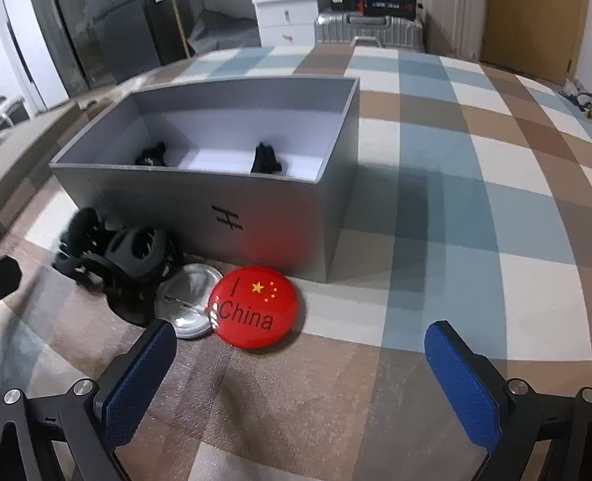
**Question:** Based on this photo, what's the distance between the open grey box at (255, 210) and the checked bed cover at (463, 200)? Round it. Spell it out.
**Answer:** Thirteen centimetres

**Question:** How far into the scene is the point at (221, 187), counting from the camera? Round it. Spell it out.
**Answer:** Eleven centimetres

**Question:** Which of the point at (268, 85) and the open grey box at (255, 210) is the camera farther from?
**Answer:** The point at (268, 85)

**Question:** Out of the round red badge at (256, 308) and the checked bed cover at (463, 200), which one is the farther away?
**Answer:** The checked bed cover

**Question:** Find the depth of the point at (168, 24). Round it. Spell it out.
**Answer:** One hundred forty centimetres

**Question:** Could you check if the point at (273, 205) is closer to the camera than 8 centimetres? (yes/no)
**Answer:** No

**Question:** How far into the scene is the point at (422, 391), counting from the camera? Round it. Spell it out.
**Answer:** Eleven centimetres

